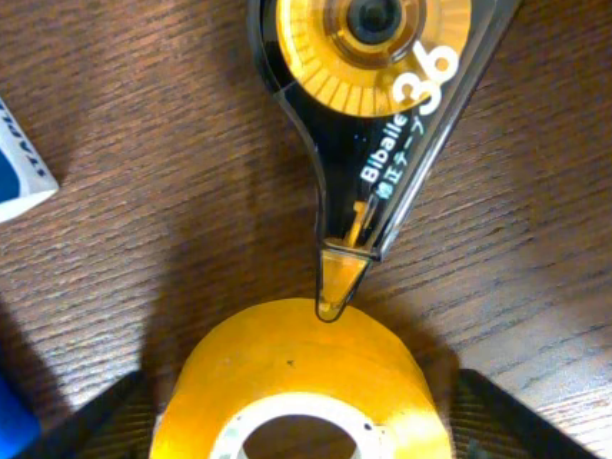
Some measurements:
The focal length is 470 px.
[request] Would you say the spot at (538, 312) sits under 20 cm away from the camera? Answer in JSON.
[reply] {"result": true}
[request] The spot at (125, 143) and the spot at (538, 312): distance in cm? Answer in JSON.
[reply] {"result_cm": 8.8}
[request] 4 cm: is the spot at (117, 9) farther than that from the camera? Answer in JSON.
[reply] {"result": true}
